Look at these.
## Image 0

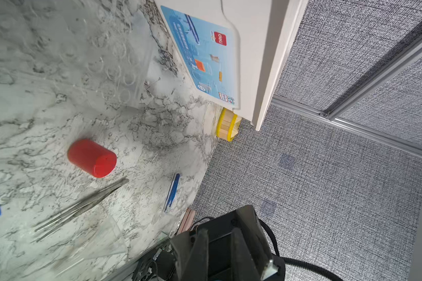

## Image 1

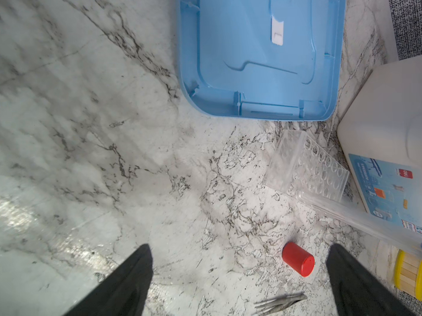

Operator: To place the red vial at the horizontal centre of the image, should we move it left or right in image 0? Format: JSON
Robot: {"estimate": "right"}
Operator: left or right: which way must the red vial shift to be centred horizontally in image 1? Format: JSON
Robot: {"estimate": "left"}
